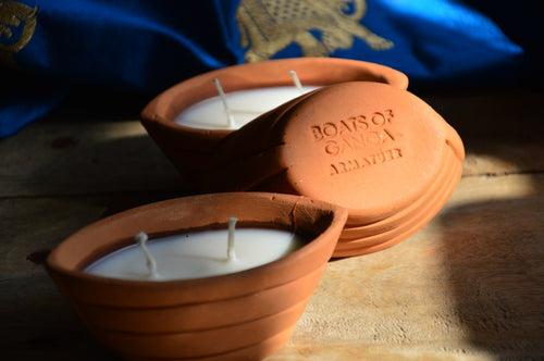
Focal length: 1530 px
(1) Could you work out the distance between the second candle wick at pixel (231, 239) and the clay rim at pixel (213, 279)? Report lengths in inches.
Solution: 1.9 inches.
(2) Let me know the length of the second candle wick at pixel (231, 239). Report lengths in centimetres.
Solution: 1.7 centimetres.
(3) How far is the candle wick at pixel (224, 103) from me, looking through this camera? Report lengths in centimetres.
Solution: 77.7 centimetres.
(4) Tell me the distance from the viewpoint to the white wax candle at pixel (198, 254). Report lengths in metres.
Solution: 0.620 metres.
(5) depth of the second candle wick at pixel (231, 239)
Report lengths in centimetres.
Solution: 61.6 centimetres.
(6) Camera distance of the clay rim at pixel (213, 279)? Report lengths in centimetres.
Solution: 57.1 centimetres.
